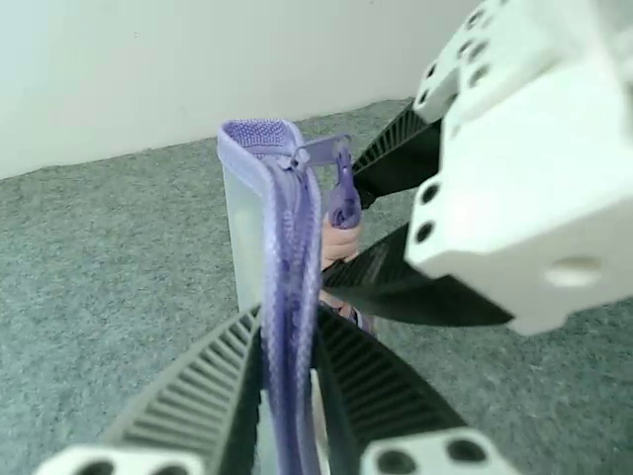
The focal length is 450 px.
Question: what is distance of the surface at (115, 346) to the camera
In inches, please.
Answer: 13.3

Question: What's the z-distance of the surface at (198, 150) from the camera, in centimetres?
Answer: 52.6

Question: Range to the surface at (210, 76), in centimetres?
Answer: 50.2

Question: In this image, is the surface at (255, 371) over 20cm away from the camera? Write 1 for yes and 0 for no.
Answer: 0

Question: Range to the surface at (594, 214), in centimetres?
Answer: 7.2

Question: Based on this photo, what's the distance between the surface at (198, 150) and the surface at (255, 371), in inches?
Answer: 18.0

